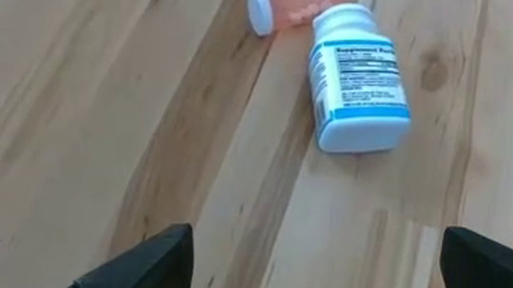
Input: Lateral shift needed to align the end effector with the small pink bottle near (296, 6) in mm?
Output: 3 to the left
